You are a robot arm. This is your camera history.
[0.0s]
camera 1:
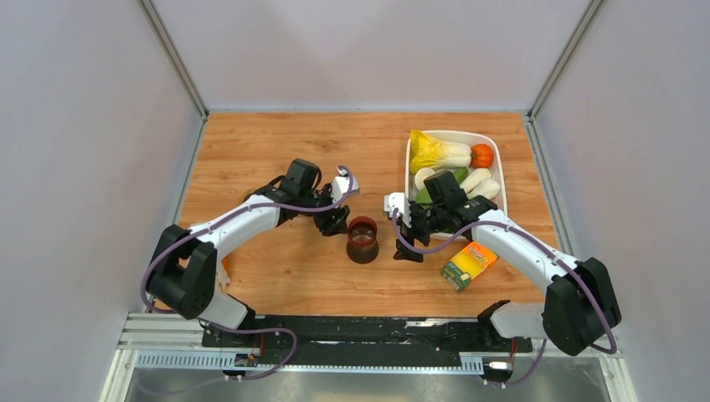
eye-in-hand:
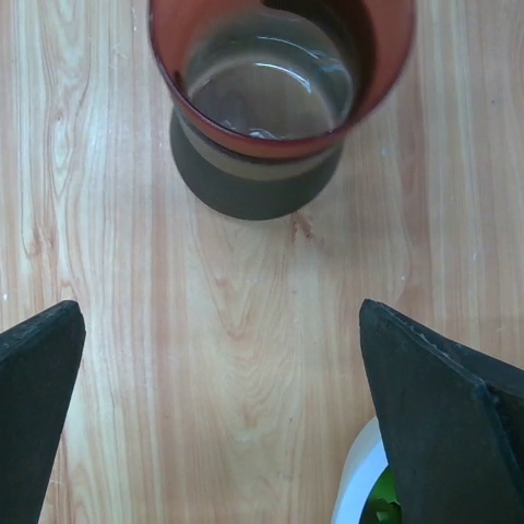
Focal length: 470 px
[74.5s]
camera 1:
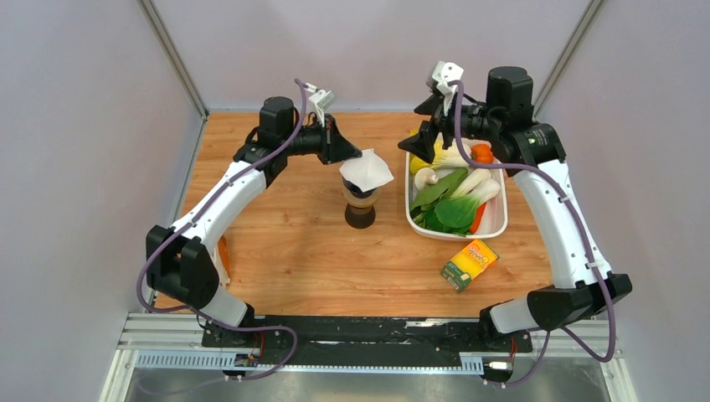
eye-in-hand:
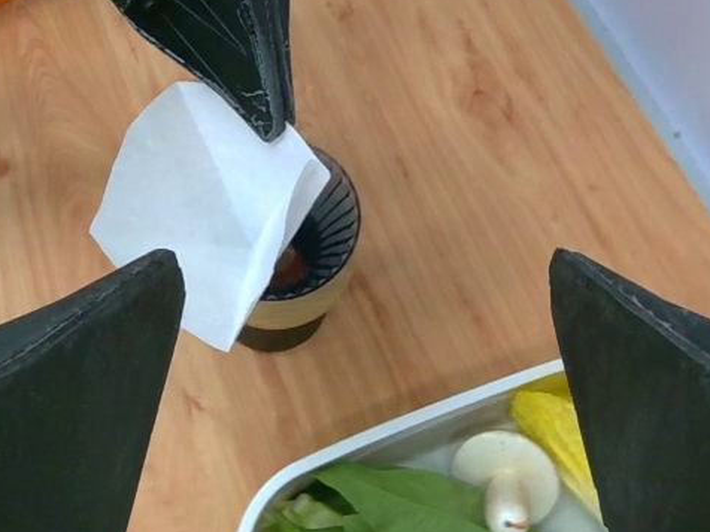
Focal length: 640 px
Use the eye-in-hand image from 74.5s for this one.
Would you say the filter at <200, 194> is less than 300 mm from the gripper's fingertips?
Yes.
